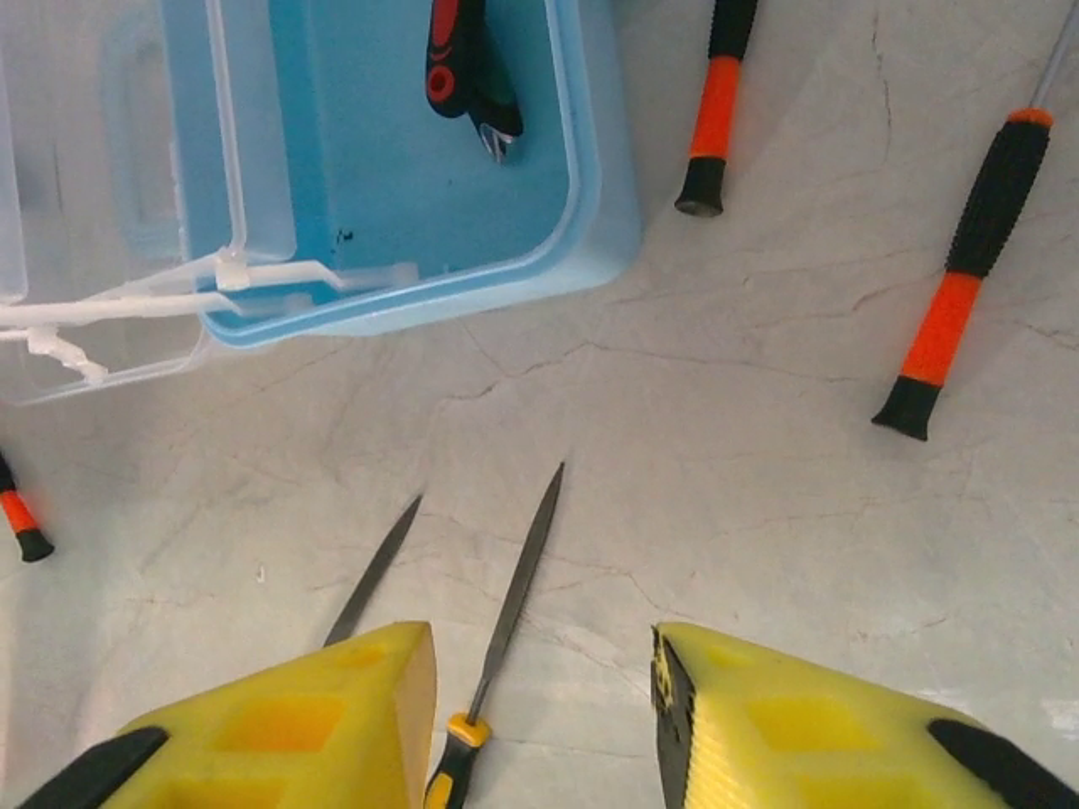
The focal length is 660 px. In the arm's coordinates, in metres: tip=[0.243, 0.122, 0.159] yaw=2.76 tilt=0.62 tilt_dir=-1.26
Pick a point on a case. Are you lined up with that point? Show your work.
Case: at (405, 152)
Where the gripper would land if lowered straight down: (721, 508)
Gap right in the image ≈ -0.126 m
Gap up in the image ≈ 0.145 m
Image right, in the arm's axes = (cos(yaw), sin(yaw)) = (cos(2.76), sin(2.76)) = (-0.928, 0.372)
Image up, in the arm's axes = (-sin(yaw), cos(yaw)) = (-0.372, -0.928)
Move = gap right × image right + gap up × image up = -0.126 × (-0.928, 0.372) + 0.145 × (-0.372, -0.928) = (0.063, -0.181) m
Goal = tip + move = (0.243, 0.122) + (0.063, -0.181) = (0.306, -0.059) m
Length of the move = √(0.063² + (-0.181)²) = 0.192 m
Lined up (within 0.02 m)? 0.192 ≥ 0.02, so no
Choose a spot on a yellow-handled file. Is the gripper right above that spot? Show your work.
Yellow-handled file: at (515, 590)
Where the gripper would land if lowered straight down: (721, 508)
Gap right in the image ≈ -0.081 m
Gap up in the image ≈ -0.036 m
Image right, in the arm's axes = (cos(yaw), sin(yaw)) = (cos(2.76), sin(2.76)) = (-0.928, 0.372)
Image up, in the arm's axes = (-sin(yaw), cos(yaw)) = (-0.372, -0.928)
Move = gap right × image right + gap up × image up = -0.081 × (-0.928, 0.372) + (-0.036) × (-0.372, -0.928) = (0.089, 0.003) m
Goal = tip + move = (0.243, 0.122) + (0.089, 0.003) = (0.332, 0.125) m
Length of the move = √(0.089² + 0.003²) = 0.089 m
Lined up (within 0.02 m)? 0.089 ≥ 0.02, so no
